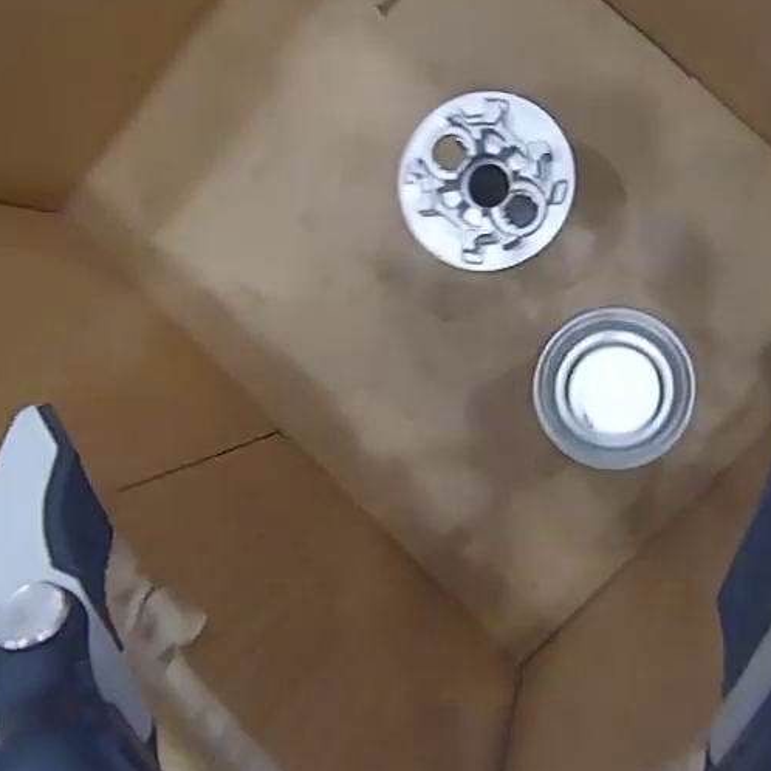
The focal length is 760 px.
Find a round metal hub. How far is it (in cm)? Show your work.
Pixel: (491, 169)
Endpoints: (486, 93), (486, 271)
Span in the image = 271 - 93 = 178 px
Physical span ≈ 5.9 cm
Distance = focal length × physical span / span in the image = 760 × 5.9 / 178 = 25.2 cm
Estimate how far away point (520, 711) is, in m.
0.269
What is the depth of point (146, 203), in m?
0.332
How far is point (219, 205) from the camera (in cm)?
32.6
